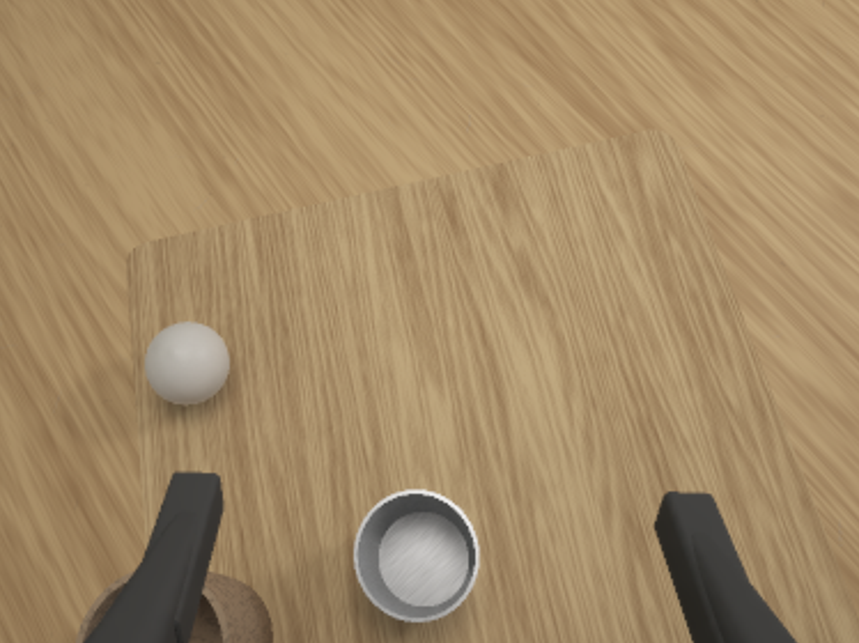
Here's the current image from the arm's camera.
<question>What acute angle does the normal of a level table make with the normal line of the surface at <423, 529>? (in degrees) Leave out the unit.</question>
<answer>0</answer>
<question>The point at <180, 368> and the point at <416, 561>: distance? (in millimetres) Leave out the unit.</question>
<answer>137</answer>
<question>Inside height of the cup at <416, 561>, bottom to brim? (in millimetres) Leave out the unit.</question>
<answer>49</answer>
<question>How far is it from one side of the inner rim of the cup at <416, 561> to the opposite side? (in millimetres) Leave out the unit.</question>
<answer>45</answer>
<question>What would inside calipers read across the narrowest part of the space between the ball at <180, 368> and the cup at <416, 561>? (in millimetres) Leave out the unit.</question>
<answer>99</answer>
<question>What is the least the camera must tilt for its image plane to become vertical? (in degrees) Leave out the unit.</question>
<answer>71</answer>
